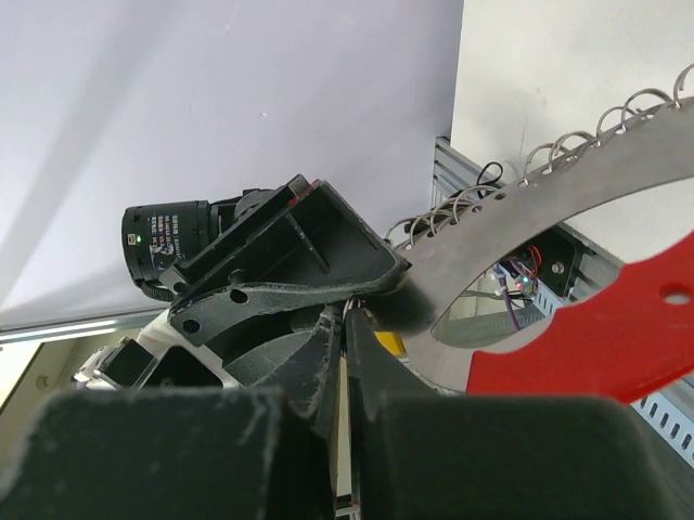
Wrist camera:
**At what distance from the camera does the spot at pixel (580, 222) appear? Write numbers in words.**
forty-four centimetres

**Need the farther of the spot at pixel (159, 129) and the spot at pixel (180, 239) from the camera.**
the spot at pixel (159, 129)

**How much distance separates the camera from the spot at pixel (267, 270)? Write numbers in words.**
twenty centimetres

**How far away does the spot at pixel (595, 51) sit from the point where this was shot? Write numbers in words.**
thirty-nine centimetres

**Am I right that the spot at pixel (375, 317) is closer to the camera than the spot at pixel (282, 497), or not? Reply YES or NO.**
NO

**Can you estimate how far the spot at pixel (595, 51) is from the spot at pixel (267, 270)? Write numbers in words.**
thirty-eight centimetres

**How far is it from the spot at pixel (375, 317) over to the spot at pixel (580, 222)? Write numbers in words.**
thirty-seven centimetres

